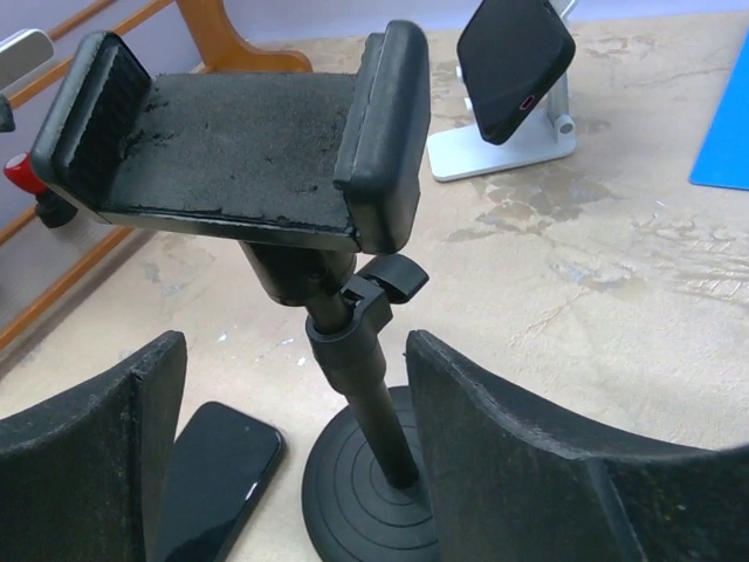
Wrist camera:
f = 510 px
If you had to point to where the black phone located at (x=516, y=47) isn't, would you point right or left of centre?
1: left
2: right
Answer: 1
If the black phone were removed, would the number of items to the right of the gripper, from the camera's view, go down?
1: yes
2: no
Answer: 1
